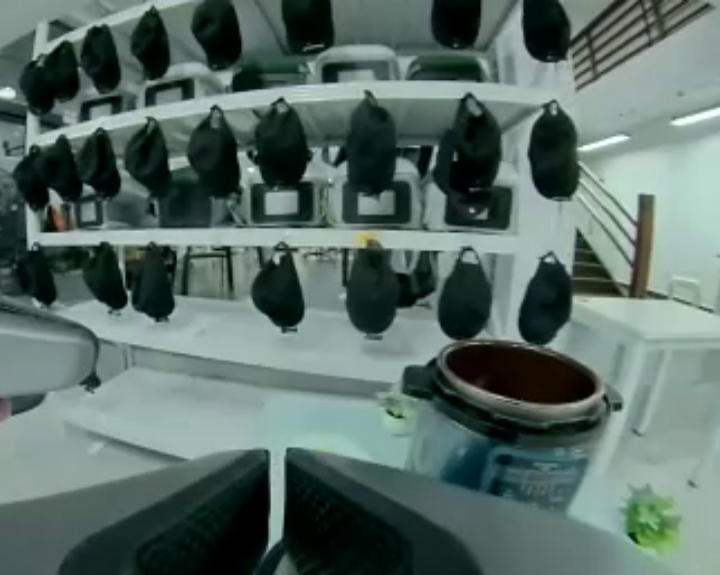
Next, the distance between point x=12, y=500 and point x=365, y=448. Measure in inches. Digits only. Answer: 56.8
i need the depth for point x=430, y=135
Measure in inches. Digits only. Answer: 54.8
camera to point x=39, y=448 distance pls
Measure in inches. Digits only. Answer: 41.5
depth from camera for point x=121, y=390
Measure in inches. Digits only. Answer: 56.5
Which of these two is further from the camera: point x=365, y=448, point x=68, y=356? Answer: point x=365, y=448
How far off is point x=12, y=500 from whoever took this picture, in inches? Digits only. Answer: 29.1
Work out how far point x=430, y=135 is from point x=121, y=390. Measure in inches. Digits only. Answer: 76.6
